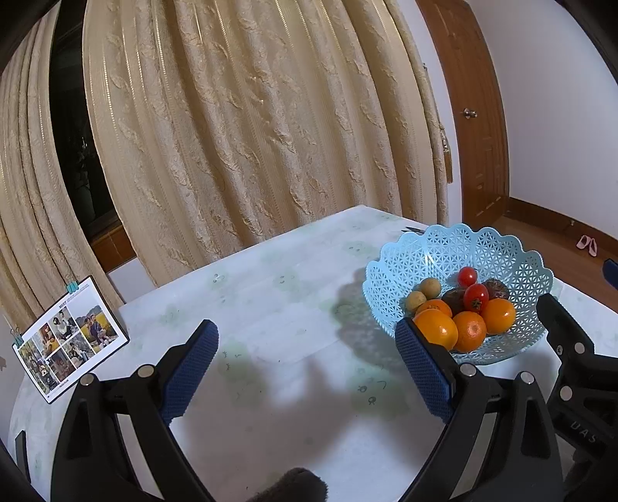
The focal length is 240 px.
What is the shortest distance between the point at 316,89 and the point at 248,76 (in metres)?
0.234

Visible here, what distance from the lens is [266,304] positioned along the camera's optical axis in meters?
0.338

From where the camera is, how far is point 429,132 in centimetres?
76.3

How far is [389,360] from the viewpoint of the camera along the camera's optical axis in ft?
0.672

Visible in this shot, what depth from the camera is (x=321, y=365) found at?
22.4 cm

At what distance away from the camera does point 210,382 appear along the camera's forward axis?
231 mm

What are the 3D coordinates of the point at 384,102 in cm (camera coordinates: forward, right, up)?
(72.3, 28.8, 56.8)

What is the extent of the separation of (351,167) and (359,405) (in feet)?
2.343

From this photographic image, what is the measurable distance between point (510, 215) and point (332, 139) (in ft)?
6.717

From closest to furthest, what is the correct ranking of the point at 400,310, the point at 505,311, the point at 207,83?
the point at 505,311 → the point at 400,310 → the point at 207,83

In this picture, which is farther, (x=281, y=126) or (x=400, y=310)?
(x=281, y=126)

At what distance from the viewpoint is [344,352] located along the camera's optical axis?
0.231m

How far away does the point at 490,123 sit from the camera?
119.4 cm

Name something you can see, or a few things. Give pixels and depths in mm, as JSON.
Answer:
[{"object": "pale counter", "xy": [271, 309], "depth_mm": 324}]

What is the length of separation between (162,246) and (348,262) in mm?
555

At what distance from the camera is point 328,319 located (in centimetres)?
28.0

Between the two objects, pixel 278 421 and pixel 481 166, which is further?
pixel 481 166

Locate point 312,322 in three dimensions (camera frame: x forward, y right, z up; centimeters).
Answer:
(28.2, 0.6, -8.2)
